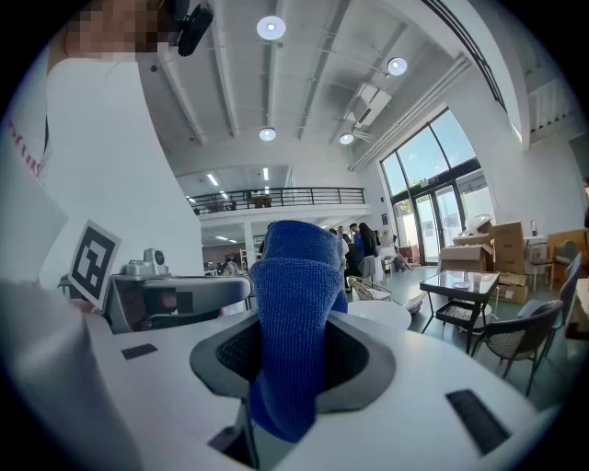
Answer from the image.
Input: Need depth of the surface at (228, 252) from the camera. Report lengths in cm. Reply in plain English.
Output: Depth: 774 centimetres.
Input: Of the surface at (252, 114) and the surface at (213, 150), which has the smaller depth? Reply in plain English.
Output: The closer one is the surface at (252, 114).
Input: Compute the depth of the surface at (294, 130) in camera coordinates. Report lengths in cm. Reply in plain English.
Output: 491 centimetres from the camera.
